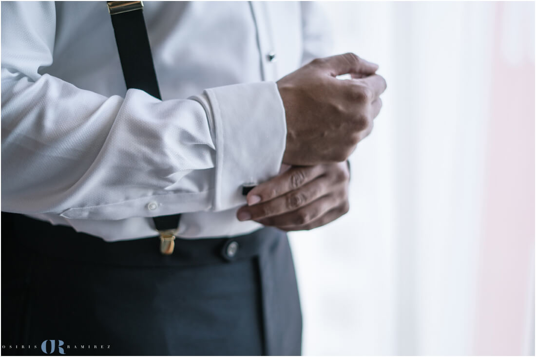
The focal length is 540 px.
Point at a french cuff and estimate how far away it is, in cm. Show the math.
Location: (246, 138)
Edges: (235, 206), (253, 83)
Size in the image = sqrt((253 - 235)**2 + (206 - 83)**2) = 124 px
Physical size ~ 11.0 cm
Depth = focal length * physical size / size in the image = 540 * 11.0 / 124 = 47.9 cm
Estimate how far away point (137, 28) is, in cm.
47.3
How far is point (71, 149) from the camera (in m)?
0.437
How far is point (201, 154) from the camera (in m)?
0.466
